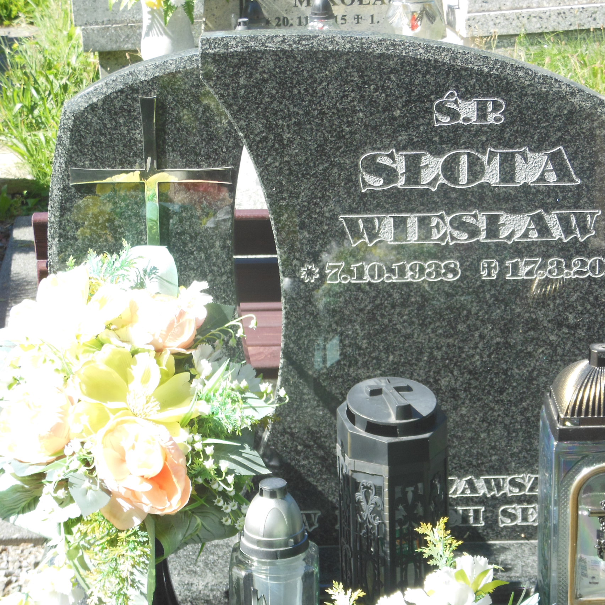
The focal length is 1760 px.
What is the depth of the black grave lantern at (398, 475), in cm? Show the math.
Opposite edges: (390, 376), (395, 591)
Real span ≈ 26.8 cm
Span in the image = sqrt((395 - 390)^2 + (591 - 376)^2) = 215 px
Distance from the camera = focal length * real span / span in the image = 1760 * 26.8 / 215 = 219.4 cm
